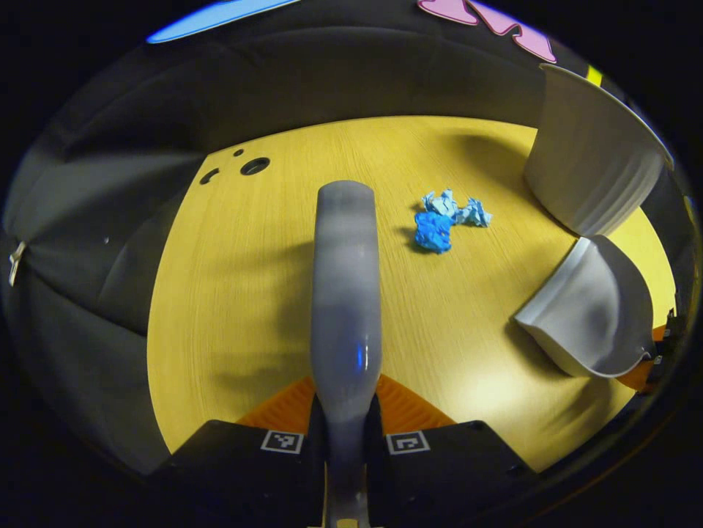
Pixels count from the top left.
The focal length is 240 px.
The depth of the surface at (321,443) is 7.0 centimetres.
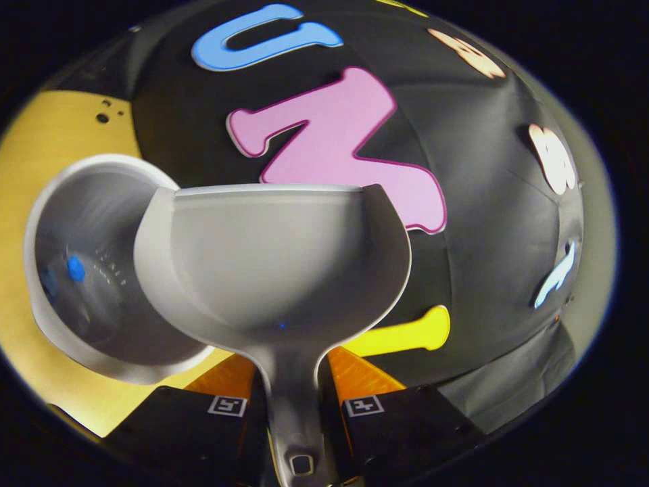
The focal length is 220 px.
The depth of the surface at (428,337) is 40.4 centimetres.
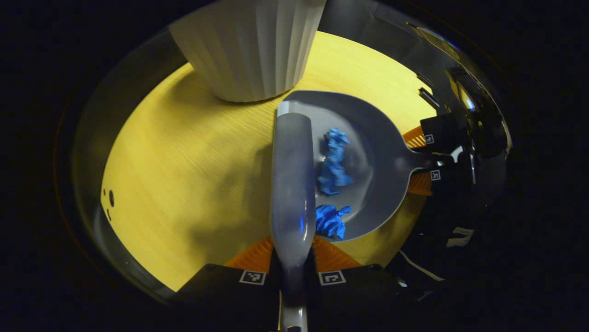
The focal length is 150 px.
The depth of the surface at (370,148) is 21.2 centimetres.
